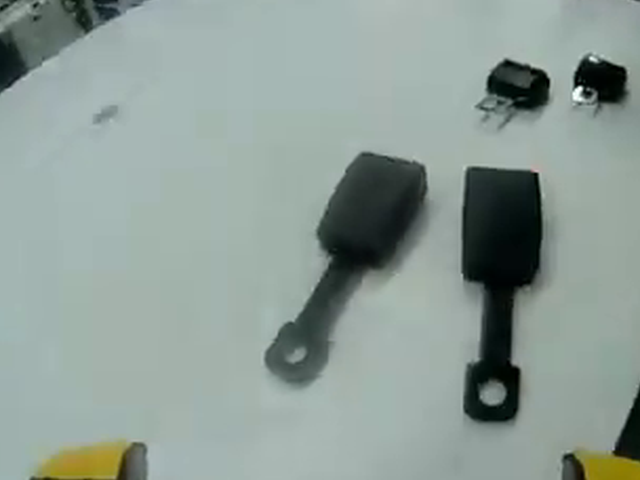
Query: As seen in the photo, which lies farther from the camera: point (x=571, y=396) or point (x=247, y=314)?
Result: Comparing point (x=571, y=396) with point (x=247, y=314), the object at greater depth is point (x=247, y=314).
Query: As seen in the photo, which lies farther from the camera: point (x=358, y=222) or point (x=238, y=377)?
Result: Comparing point (x=358, y=222) with point (x=238, y=377), the object at greater depth is point (x=358, y=222).
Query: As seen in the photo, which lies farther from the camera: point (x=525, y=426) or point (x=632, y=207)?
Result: Comparing point (x=525, y=426) with point (x=632, y=207), the object at greater depth is point (x=632, y=207).
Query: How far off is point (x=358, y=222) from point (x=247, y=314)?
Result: Straight-line distance, point (x=247, y=314) to point (x=358, y=222): 72 millimeters.
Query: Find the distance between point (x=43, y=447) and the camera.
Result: Point (x=43, y=447) sits 176 millimeters from the camera.
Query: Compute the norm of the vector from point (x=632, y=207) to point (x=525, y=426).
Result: Point (x=525, y=426) lies at a distance from point (x=632, y=207) of about 151 millimeters.
